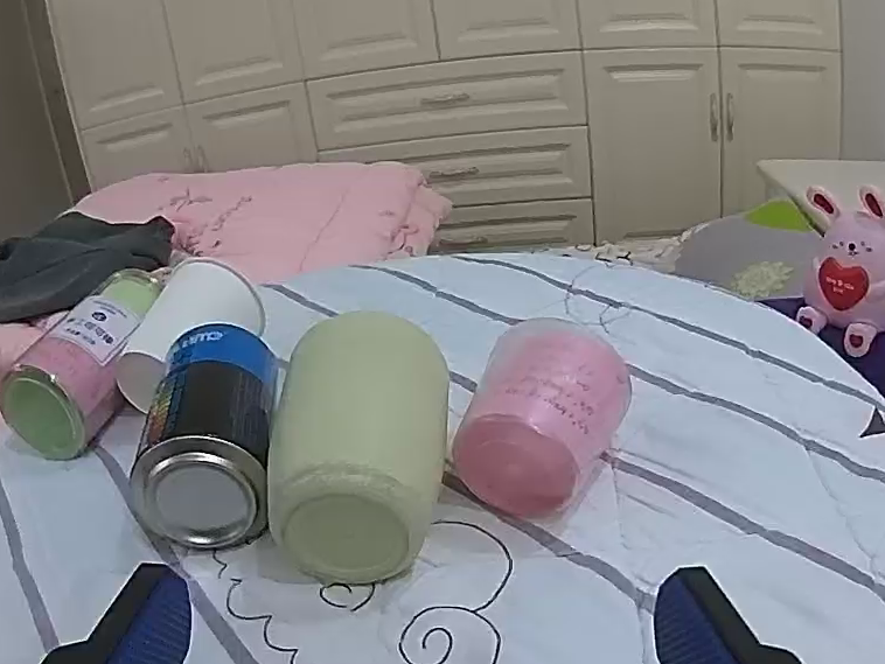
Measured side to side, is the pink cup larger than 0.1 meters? No.
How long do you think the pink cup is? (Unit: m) 0.087
